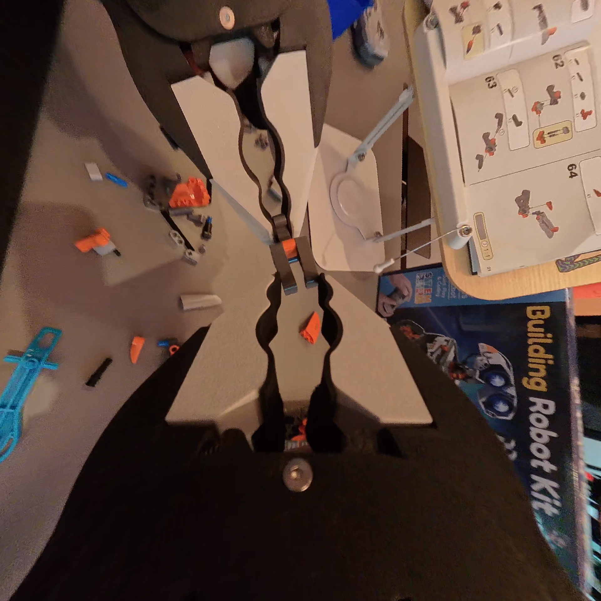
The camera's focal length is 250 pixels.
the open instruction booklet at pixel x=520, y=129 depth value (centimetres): 23.2
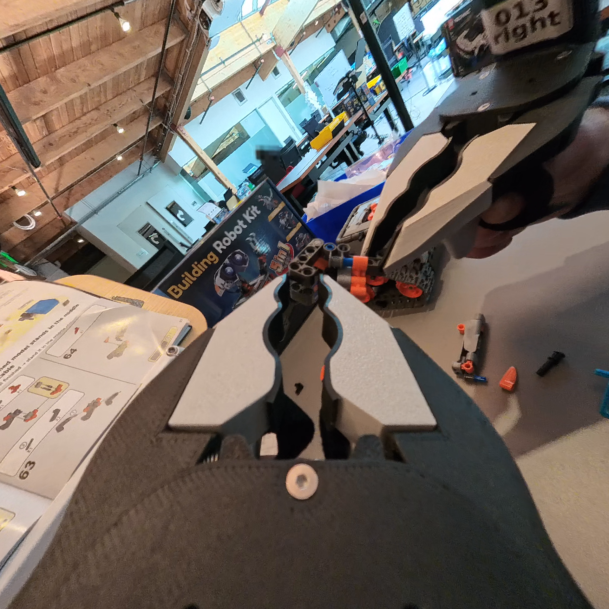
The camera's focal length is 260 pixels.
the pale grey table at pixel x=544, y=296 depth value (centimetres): 24.8
